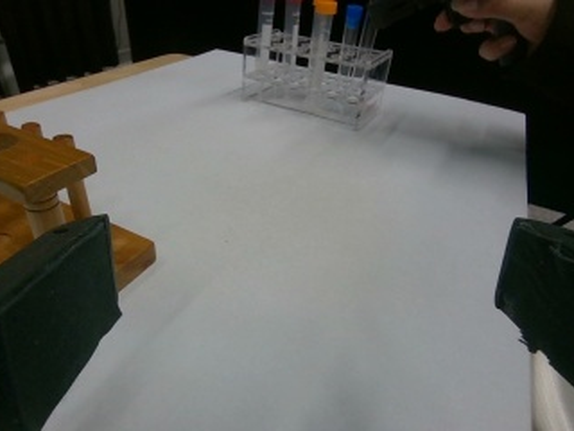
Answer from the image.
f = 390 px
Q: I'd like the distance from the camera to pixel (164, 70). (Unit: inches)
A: about 22.2 inches
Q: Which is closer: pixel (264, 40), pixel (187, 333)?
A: pixel (187, 333)
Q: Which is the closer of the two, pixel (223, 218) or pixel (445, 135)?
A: pixel (223, 218)
